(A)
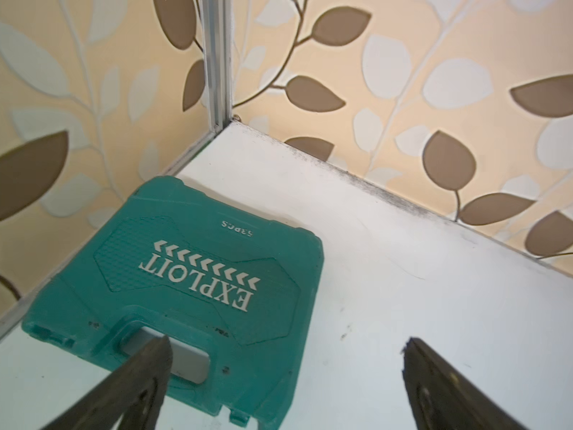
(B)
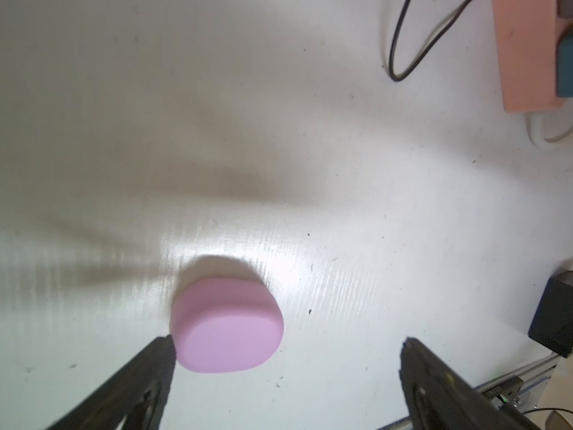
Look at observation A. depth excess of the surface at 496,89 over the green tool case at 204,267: 64 millimetres
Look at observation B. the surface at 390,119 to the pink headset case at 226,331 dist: 149 millimetres
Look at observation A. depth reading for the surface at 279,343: 226 millimetres
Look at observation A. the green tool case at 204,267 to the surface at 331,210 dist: 228 millimetres
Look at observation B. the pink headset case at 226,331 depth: 113 millimetres
